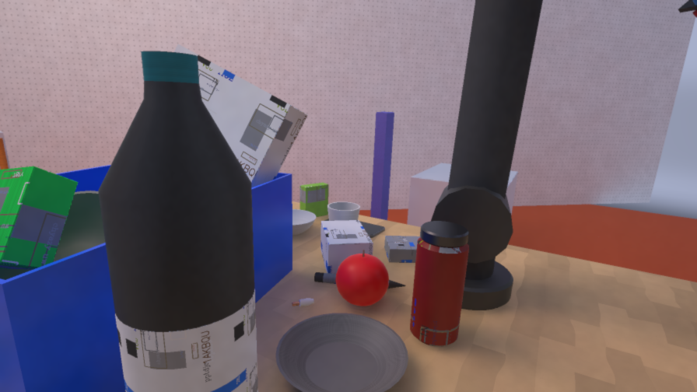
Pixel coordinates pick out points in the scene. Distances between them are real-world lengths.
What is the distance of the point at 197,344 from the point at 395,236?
1.803 feet

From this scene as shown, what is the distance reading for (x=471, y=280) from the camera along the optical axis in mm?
550

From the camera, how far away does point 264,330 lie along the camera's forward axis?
1.541 ft

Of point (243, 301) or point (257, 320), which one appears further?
point (257, 320)

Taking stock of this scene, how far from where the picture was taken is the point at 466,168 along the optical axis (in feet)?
1.706

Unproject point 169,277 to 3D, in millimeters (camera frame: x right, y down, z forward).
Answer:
(-100, 45, 205)

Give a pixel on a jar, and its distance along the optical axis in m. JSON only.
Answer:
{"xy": [439, 282], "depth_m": 0.424}

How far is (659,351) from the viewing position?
1.500 feet

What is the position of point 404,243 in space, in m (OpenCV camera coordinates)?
(0.107, 0.090, 0.707)

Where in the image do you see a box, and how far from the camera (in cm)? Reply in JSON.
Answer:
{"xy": [314, 198], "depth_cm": 91.4}

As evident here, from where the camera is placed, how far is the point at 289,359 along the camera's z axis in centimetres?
39.8

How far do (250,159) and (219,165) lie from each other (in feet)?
1.048

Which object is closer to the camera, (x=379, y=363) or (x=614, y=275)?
(x=379, y=363)

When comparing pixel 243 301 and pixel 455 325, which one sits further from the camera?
pixel 455 325

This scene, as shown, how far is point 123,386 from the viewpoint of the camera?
1.069ft

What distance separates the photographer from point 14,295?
236 millimetres

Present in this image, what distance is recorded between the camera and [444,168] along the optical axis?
2.765 m

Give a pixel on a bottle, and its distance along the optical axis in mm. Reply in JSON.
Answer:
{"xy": [180, 242], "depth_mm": 202}

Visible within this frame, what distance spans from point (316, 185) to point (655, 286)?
27.22 inches

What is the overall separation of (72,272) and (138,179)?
13.5 cm
